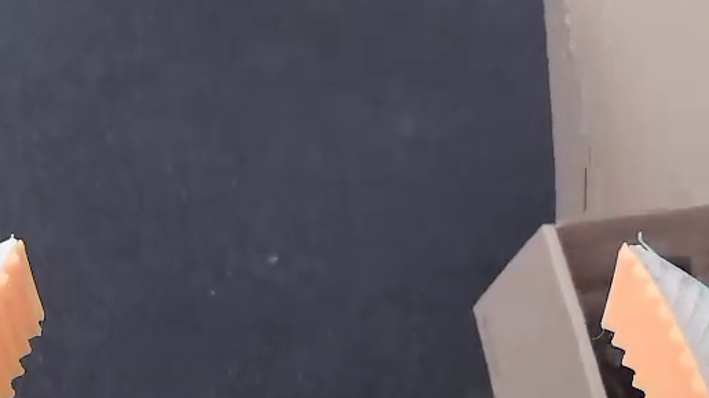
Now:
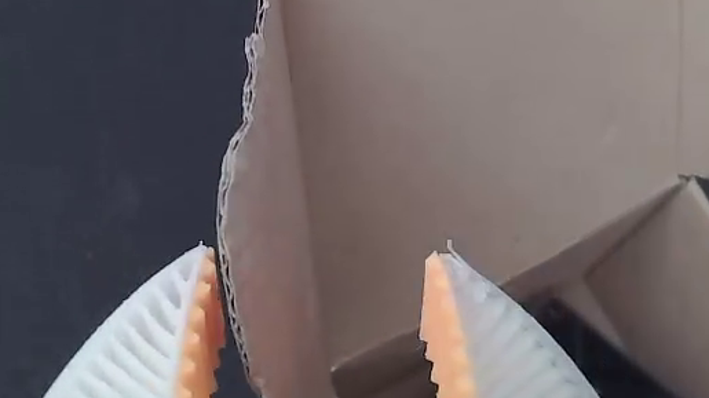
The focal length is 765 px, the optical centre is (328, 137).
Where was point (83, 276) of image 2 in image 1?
[363, 172]
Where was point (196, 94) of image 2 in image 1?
[461, 74]
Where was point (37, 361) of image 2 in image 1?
[316, 221]
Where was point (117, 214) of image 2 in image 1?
[395, 138]
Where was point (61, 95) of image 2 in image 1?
[362, 49]
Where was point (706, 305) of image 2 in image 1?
out of view
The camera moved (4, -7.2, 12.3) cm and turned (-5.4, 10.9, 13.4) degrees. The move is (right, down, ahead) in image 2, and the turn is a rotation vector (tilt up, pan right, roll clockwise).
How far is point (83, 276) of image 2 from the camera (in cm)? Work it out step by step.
Match in image 1: (363, 172)
Lens distortion: too large to triangulate
Depth: about 29.3 cm
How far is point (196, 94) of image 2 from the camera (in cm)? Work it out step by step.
Match in image 1: (461, 74)
Lens distortion: small
With the camera's turn undone = (461, 74) rotated by (5.4, -10.9, -13.4) degrees = (290, -10)
Parallax in y = -10 - 94 = -104 px
Pixels from centre = -10 - 137 = -147 px
Depth = (focal length * move down - pixels from centre * move ahead) / parallax = (765 * (-7.2) - (-147) * 12.3) / (-104) = (-5508 - (-1808.1)) / (-104) = -3699.9 / (-104) = 35.6 cm
